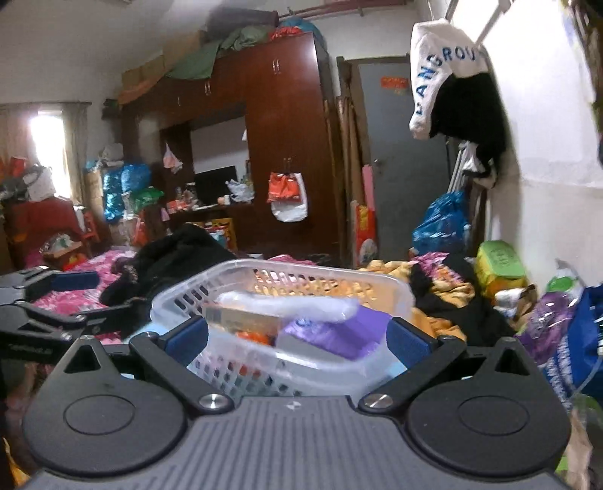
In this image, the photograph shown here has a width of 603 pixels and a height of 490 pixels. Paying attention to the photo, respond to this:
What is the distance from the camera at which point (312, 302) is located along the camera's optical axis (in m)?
0.288

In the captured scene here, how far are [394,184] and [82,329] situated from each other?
260.7cm

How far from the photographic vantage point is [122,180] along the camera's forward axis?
2.629 meters

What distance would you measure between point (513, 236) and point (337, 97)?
2.176m

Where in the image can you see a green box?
(498, 264)

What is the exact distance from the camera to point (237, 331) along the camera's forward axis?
12.46 inches

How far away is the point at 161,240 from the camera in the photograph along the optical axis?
1.485 meters

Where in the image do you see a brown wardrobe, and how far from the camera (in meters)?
(286,151), 2.363 meters

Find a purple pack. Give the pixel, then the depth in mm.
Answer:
[339, 336], 250 mm

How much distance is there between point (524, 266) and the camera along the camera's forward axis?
0.848m

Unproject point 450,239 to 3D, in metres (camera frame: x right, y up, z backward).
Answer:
(0.795, 0.071, -1.325)

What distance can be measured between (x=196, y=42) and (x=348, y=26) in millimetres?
1632

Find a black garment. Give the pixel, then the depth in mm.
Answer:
(177, 256), 1331 mm

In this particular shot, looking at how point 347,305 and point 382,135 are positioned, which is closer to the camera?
point 347,305

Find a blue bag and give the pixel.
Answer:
(580, 339)

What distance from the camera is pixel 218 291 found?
1.342 feet

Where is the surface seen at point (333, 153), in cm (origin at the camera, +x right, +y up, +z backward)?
(29.5, 85.9, -230.8)

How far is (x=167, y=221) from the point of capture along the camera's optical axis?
2.940m

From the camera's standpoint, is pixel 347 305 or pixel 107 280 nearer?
pixel 347 305

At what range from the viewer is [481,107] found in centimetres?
90.3

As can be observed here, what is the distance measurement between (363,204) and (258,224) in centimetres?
101.0

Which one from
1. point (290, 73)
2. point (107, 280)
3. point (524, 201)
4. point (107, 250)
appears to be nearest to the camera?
point (524, 201)
